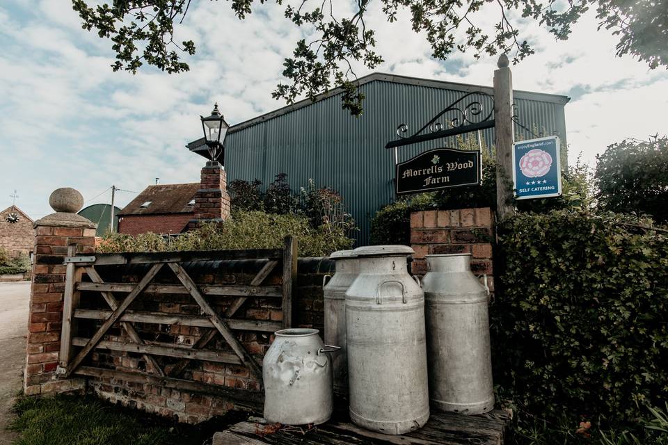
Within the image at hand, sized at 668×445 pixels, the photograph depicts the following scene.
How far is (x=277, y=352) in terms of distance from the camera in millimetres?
1628

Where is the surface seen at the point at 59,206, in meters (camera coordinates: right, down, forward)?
(-3.03, -0.18, 3.77)

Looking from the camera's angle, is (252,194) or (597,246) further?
(252,194)

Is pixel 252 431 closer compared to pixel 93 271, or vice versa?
pixel 252 431

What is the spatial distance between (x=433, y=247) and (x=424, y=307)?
25.2 inches

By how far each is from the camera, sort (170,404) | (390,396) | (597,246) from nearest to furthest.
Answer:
(390,396) < (597,246) < (170,404)

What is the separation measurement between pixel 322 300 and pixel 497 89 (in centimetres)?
224

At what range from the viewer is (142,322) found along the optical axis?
3164mm

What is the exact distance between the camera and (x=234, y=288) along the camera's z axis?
2.76m

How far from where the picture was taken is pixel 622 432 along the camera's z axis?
1.71 m

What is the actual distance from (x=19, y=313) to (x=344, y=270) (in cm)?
953

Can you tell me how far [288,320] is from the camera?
2.48m

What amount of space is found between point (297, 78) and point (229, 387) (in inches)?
136

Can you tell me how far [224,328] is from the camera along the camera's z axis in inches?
108

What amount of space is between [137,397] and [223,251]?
70.0 inches

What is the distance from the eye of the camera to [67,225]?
366 centimetres

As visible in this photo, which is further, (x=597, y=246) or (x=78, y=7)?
(x=78, y=7)

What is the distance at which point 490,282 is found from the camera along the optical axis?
211 centimetres

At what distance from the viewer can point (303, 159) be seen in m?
11.2

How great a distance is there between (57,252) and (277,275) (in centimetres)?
261

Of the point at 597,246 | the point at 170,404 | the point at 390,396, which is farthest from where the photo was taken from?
the point at 170,404

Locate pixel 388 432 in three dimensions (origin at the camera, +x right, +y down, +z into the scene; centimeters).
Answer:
(24, 92, 150)

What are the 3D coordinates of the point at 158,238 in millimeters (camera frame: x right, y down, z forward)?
(-2674, 249, 5195)
